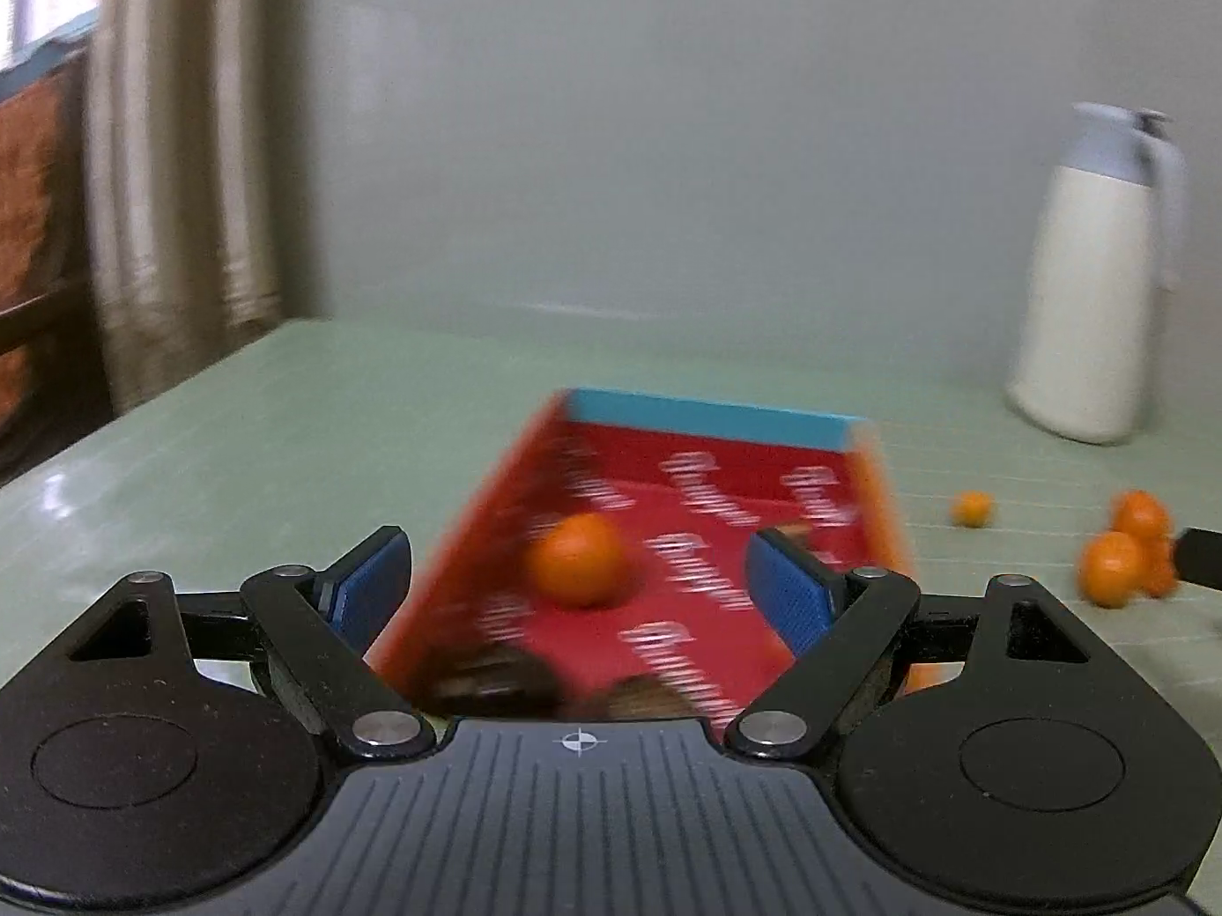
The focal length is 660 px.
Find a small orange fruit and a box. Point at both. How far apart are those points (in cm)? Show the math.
Small orange fruit: pixel (578, 564), depth ~ 27.1 cm
Box: pixel (685, 476), depth ~ 36.9 cm
Difference in the image plane ~ 6.5 cm
Depth difference = 36.9 - 27.1 = 9.8 cm
Distance = sqrt(difference in the image plane**2 + depth difference**2) = sqrt(6.5**2 + 9.8**2) = 11.8 cm
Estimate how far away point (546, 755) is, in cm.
5.7
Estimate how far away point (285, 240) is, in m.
0.709
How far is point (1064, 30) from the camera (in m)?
0.416
